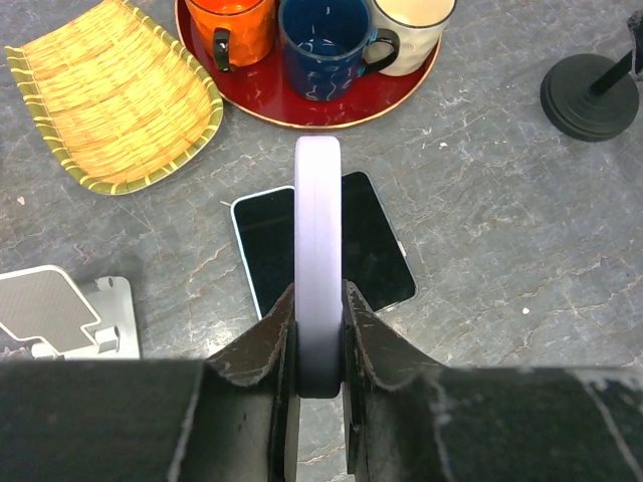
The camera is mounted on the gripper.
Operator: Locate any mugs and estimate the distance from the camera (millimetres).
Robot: (327, 40), 428 mm
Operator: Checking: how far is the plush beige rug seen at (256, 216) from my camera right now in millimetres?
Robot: Can't see any plush beige rug.
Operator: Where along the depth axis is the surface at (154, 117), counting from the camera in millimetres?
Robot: 417 mm.
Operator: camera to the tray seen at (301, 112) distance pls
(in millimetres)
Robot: 436 mm.
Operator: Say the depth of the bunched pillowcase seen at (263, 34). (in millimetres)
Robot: Not found.
